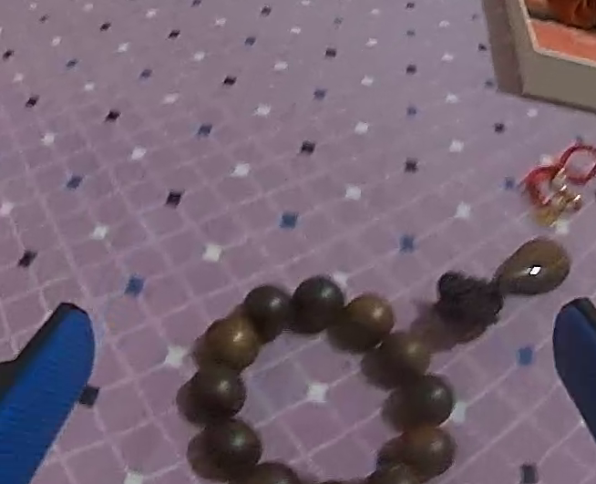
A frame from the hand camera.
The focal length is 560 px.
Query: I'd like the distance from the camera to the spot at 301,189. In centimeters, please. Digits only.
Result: 26.9
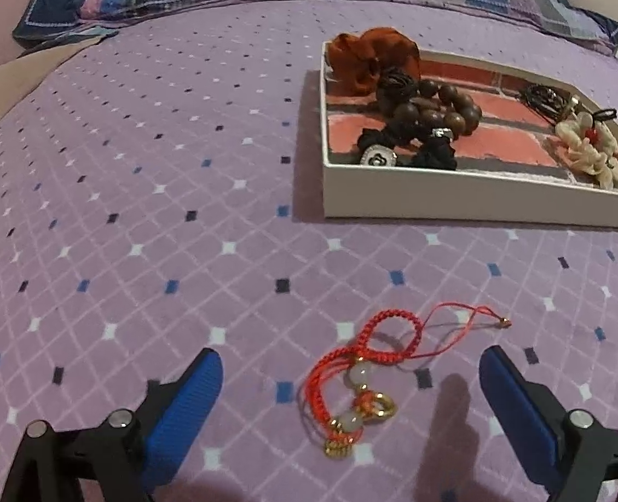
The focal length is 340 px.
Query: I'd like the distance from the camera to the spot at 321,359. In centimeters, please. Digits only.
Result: 12.7
